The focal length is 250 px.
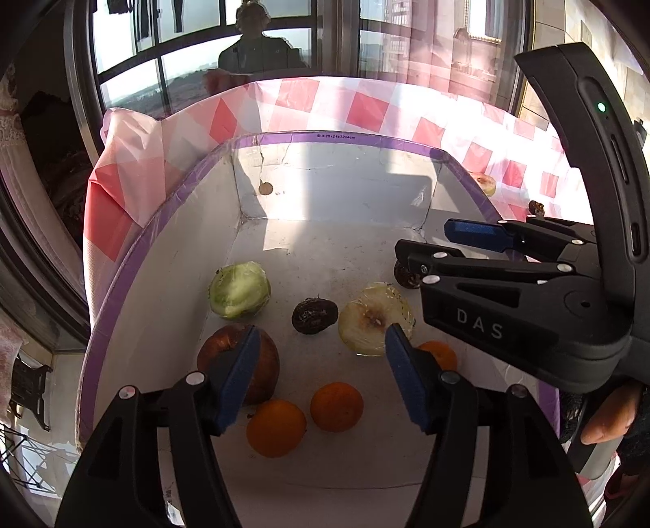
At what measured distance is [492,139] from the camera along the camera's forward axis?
0.336 metres

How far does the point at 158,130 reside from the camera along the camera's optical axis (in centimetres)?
14.3

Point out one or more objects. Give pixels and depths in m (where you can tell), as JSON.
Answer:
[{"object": "brown-red apple", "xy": [226, 345]}, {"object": "white box", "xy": [171, 308], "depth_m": 0.175}]

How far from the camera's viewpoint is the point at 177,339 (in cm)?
18.0

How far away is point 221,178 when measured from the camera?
23.7 centimetres

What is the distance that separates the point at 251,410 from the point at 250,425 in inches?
1.29

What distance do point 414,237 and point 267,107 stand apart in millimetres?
286

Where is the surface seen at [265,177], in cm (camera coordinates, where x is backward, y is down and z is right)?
(-28.0, -10.7, -7.0)

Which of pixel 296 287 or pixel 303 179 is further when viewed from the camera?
pixel 303 179

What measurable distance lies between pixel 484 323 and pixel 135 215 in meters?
0.206

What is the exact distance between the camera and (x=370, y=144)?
0.245 meters

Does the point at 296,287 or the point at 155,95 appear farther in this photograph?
the point at 155,95

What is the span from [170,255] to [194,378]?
0.456 ft

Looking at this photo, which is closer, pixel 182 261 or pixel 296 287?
pixel 182 261

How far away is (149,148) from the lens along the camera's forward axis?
136 millimetres

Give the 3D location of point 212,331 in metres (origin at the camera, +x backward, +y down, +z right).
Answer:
(-0.222, 0.062, -0.109)

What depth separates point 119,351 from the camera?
11.1 cm

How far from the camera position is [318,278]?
0.264 metres
